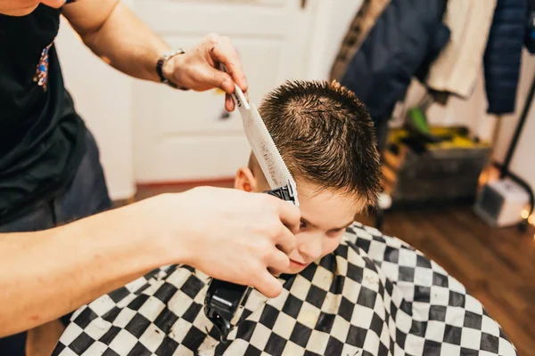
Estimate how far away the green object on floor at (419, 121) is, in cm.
278.3
